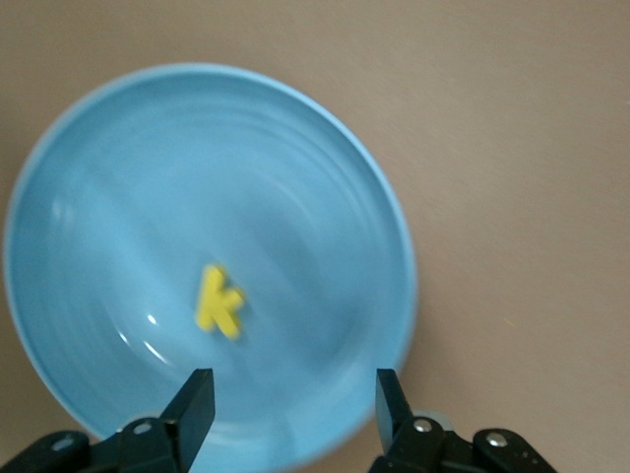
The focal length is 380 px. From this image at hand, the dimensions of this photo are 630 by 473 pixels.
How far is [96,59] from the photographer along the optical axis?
0.637 ft

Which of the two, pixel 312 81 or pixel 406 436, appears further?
pixel 312 81

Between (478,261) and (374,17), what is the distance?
129 mm

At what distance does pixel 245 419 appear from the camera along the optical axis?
20.5cm

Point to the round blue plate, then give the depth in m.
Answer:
(118, 197), 0.197 m

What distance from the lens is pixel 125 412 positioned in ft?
0.659

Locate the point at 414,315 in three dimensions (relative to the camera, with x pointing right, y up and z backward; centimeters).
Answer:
(5.0, -3.9, -19.8)

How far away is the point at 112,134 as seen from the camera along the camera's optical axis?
0.185m

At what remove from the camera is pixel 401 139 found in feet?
0.612

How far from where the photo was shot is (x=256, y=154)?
189 mm

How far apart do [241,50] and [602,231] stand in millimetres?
198

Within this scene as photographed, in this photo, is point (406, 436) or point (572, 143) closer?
point (406, 436)

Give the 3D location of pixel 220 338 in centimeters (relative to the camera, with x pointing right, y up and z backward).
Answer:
(-5.3, -5.2, -20.4)

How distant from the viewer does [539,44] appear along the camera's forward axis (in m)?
0.175

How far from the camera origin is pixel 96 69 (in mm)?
195

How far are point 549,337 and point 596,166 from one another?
87 mm

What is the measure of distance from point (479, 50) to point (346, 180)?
0.087 meters
